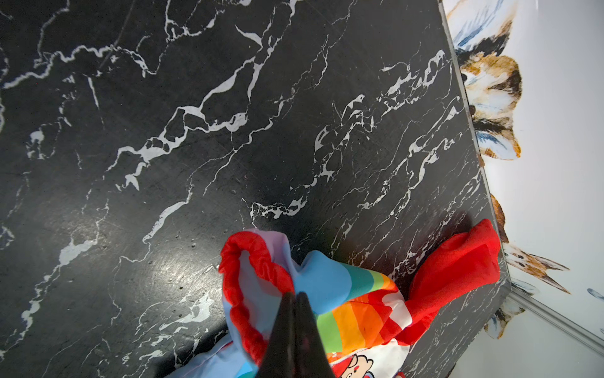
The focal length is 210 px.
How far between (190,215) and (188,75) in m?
0.112

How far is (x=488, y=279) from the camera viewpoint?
36.2 centimetres

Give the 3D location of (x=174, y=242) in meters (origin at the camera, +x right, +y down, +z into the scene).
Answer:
(-0.113, 0.050, 0.198)

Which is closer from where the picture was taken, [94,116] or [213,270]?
[94,116]

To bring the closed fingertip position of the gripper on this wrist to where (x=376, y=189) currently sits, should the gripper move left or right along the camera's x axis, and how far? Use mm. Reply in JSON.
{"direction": "right", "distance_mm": 109}

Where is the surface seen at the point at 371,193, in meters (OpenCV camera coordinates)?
(0.102, 0.011, 0.283)

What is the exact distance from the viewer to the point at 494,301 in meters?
0.638

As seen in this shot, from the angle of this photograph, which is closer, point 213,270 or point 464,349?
point 213,270

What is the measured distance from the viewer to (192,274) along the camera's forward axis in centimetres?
21.5

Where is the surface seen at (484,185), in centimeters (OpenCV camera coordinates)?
(35.8, 0.0, 39.9)

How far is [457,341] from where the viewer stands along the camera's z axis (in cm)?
61.9

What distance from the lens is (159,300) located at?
0.688 feet

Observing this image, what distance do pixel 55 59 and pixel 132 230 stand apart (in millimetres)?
121

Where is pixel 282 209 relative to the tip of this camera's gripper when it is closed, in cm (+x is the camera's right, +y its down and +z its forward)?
(-1.5, -2.6, 13.8)

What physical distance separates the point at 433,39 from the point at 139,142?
0.320 m

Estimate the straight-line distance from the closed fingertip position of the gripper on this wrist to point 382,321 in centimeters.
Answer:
24.9

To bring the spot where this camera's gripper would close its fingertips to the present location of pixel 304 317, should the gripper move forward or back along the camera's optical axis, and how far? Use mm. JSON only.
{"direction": "back", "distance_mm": 19}

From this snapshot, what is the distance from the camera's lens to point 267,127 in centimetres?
19.9

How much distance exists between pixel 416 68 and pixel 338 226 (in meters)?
0.201

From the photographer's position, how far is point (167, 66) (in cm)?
15.6

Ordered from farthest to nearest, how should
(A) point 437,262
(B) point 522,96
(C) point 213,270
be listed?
1. (A) point 437,262
2. (B) point 522,96
3. (C) point 213,270

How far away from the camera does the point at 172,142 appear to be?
0.172 metres

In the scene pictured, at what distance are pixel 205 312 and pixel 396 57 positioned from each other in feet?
1.112

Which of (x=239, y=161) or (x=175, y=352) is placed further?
(x=175, y=352)

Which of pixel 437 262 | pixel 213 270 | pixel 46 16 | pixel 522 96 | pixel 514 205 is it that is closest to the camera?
pixel 46 16

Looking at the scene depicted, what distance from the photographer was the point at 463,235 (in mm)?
392

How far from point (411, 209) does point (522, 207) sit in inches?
11.60
